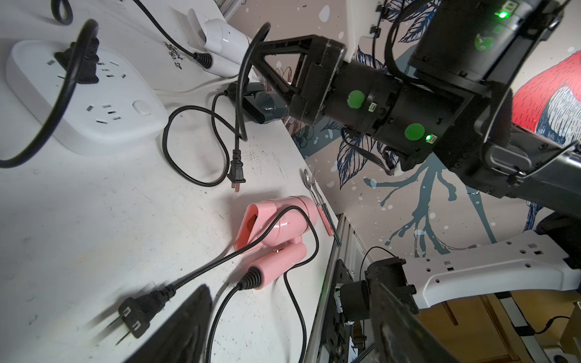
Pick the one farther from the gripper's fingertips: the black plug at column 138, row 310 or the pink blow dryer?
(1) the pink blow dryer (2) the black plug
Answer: 1
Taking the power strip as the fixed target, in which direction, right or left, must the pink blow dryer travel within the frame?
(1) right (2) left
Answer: 2
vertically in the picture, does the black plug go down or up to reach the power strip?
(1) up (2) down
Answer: 1
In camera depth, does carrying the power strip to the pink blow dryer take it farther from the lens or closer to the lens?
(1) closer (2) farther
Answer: 2
